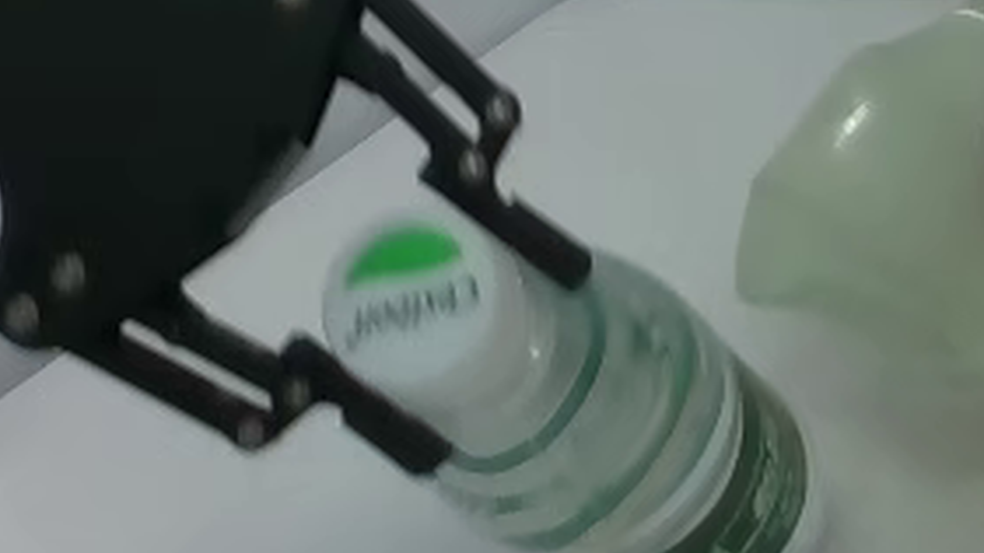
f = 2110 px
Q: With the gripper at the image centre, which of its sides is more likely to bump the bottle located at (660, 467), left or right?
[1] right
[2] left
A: [1]
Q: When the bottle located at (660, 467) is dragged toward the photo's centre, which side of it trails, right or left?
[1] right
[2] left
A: [1]
